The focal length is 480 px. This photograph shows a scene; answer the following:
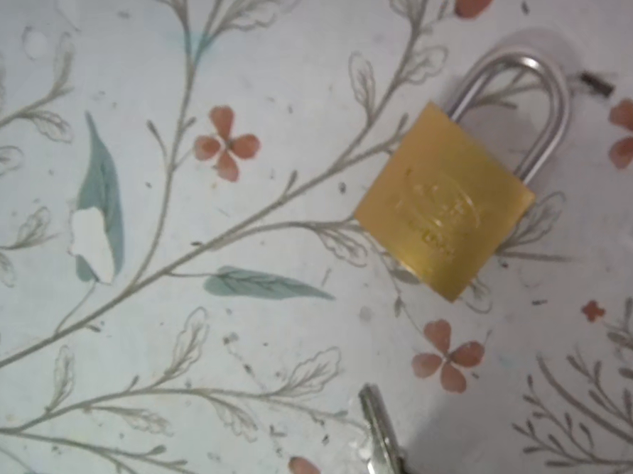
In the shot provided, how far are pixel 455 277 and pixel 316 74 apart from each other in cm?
4.8

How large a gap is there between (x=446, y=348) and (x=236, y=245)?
0.164 feet

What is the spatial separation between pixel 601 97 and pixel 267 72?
0.218ft

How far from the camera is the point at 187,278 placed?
11.9 cm

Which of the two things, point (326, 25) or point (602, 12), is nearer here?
point (602, 12)

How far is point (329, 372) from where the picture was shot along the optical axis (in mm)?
106

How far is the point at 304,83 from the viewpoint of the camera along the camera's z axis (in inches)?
4.06

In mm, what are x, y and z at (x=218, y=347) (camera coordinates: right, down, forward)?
(-20, 24, 118)

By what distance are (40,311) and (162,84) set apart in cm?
6.1

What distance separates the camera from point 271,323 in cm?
11.1

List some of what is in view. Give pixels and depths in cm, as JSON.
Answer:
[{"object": "small silver key", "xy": [381, 446], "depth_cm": 10.2}, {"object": "brass padlock", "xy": [448, 199], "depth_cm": 8.1}]

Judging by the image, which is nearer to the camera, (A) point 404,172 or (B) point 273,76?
(A) point 404,172

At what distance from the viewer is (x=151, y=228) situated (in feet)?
0.401

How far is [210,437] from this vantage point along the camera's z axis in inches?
4.74

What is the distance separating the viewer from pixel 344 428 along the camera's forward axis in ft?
0.346

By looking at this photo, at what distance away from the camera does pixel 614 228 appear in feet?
0.253

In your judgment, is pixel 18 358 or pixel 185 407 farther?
pixel 18 358

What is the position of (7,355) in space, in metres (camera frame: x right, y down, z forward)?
(-0.072, 0.028, 0.144)
